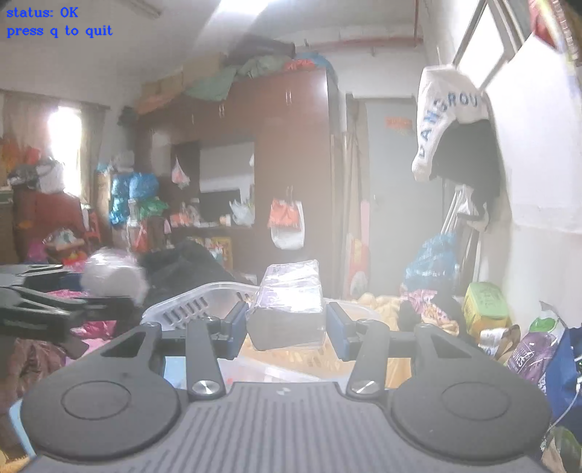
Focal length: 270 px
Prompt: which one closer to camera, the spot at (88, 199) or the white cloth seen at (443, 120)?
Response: The white cloth seen at (443, 120), it seems.

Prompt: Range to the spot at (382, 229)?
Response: Roughly 2.52 m.

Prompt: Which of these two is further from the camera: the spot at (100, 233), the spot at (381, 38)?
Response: the spot at (100, 233)

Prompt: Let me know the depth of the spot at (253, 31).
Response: Depth: 2.49 m.

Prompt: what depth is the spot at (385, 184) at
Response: Close to 2.44 m.

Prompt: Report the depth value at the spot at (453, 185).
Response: The depth is 2.21 m.

